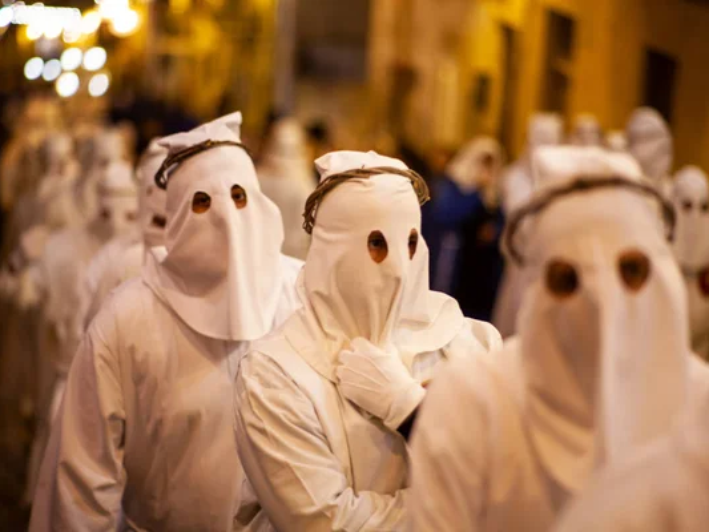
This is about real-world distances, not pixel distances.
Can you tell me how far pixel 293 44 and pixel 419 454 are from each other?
26350mm

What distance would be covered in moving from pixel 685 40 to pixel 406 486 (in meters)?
9.66

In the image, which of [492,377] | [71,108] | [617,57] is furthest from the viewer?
[71,108]

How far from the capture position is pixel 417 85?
993 inches

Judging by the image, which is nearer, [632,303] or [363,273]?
[632,303]

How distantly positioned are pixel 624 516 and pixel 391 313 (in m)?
1.84

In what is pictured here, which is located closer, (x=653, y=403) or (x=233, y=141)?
(x=653, y=403)

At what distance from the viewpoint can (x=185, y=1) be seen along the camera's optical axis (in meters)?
37.0

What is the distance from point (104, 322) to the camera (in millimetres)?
5910

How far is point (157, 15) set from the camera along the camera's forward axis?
129ft

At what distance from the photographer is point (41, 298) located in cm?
1055

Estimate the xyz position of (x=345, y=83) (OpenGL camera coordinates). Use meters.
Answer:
(-0.17, 3.39, -27.91)

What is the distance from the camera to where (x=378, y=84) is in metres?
26.5

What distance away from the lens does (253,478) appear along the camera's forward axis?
4.79 m

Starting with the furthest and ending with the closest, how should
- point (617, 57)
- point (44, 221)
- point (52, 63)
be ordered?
point (52, 63) → point (617, 57) → point (44, 221)

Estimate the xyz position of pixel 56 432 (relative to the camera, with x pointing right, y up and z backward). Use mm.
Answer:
(-1178, -660, -5949)

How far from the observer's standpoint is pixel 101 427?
228 inches

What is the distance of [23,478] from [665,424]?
8710mm

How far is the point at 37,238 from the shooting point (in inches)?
467

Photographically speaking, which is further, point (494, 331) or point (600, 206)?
point (494, 331)

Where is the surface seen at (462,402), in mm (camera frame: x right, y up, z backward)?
(268, -339, -3746)

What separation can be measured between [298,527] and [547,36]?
14460mm

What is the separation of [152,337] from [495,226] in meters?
7.46
